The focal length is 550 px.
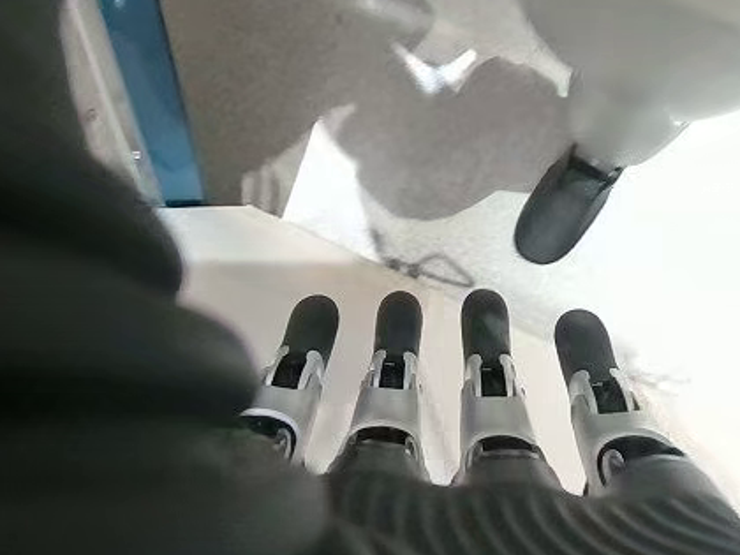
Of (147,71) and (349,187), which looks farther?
(349,187)

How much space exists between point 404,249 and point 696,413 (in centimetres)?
33.9

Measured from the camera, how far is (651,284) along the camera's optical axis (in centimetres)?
53.5

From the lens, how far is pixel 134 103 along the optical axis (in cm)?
39.2

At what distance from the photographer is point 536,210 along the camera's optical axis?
55.6cm

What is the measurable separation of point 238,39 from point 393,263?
0.300 meters

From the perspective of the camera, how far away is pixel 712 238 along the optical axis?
1.677 feet

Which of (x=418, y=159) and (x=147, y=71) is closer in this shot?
(x=147, y=71)

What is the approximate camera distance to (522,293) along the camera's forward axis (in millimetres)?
578

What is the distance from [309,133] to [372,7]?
0.472 feet

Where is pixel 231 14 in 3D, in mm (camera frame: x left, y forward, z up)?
(149, 634, 288)

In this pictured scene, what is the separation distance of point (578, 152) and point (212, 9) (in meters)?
0.428

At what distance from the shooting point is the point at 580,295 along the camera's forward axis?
0.560m

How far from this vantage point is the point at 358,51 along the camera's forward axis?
59.9cm

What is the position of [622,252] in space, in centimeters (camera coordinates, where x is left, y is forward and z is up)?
(-25.3, 53.9, 2.5)

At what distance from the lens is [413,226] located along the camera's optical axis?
23.87 inches

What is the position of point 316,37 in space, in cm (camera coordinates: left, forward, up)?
(5.6, 60.9, 25.7)

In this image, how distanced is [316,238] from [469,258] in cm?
17.6

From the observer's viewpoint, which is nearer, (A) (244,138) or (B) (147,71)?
(B) (147,71)

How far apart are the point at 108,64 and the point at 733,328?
0.565 metres

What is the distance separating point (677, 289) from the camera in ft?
1.736
